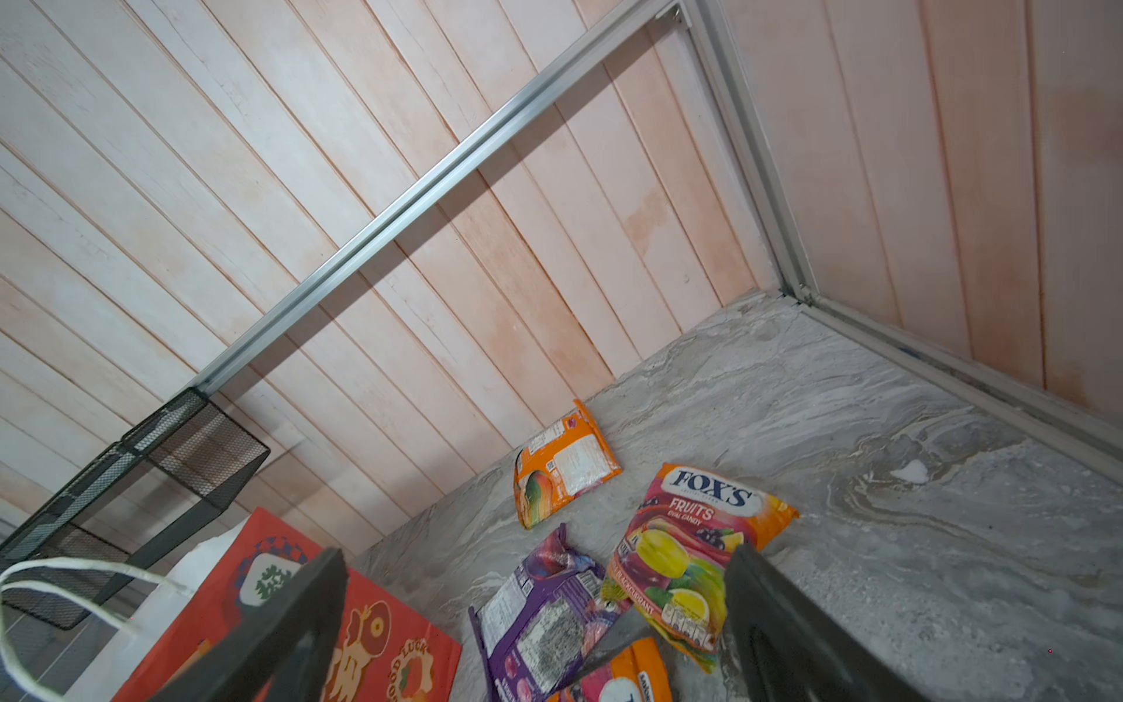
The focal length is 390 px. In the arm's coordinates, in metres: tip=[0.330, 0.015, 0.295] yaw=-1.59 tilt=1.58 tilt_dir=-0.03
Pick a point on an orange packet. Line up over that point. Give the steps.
Orange packet: at (563, 461)
Spot straight below the gripper: below the image
Gap right in the image ≈ -0.123 m
Gap up in the image ≈ 0.335 m
Image right, in the arm's axes = (cos(yaw), sin(yaw)) = (cos(-1.59), sin(-1.59)) = (-0.019, -1.000)
Image up, in the arm's axes = (-sin(yaw), cos(yaw)) = (1.000, -0.019)
Move = gap right * image right + gap up * image up = -0.123 * (-0.019, -1.000) + 0.335 * (1.000, -0.019) = (0.337, 0.117) m
New position = tip + move = (0.330, 0.015) + (0.337, 0.117) = (0.667, 0.132) m
Distance to move = sqrt(0.337^2 + 0.117^2) = 0.357 m
Lined up before moving (within 0.02 m)? 0.357 >= 0.02, so no
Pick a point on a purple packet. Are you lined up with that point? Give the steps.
Purple packet: at (547, 618)
Spot straight below the gripper: below the image
Gap right in the image ≈ -0.160 m
Gap up in the image ≈ 0.164 m
Image right, in the arm's axes = (cos(yaw), sin(yaw)) = (cos(-1.59), sin(-1.59)) = (-0.019, -1.000)
Image up, in the arm's axes = (-sin(yaw), cos(yaw)) = (1.000, -0.019)
Move = gap right * image right + gap up * image up = -0.160 * (-0.019, -1.000) + 0.164 * (1.000, -0.019) = (0.167, 0.157) m
New position = tip + move = (0.330, 0.015) + (0.167, 0.157) = (0.497, 0.172) m
Distance to move = sqrt(0.167^2 + 0.157^2) = 0.229 m
Lined up (within 0.02 m)? 0.229 >= 0.02, so no
